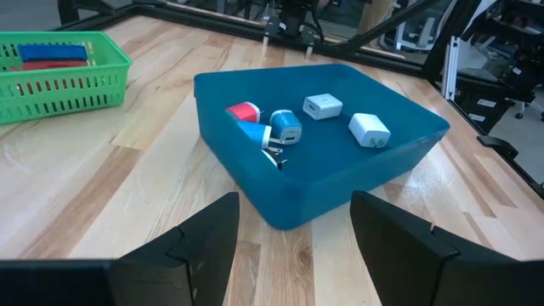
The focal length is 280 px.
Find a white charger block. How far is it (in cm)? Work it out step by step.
Position in the image: (369, 130)
Opposite edges: (354, 114), (382, 146)
Size in the image = √((382 - 354)² + (146 - 114)²) = 43 px
Actual size ≈ 5.8 cm
Depth = focal length × actual size / size in the image = 280 × 5.8 / 43 = 37.8 cm
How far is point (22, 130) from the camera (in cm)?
27.5
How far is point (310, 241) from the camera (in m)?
0.242
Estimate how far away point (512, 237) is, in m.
0.297
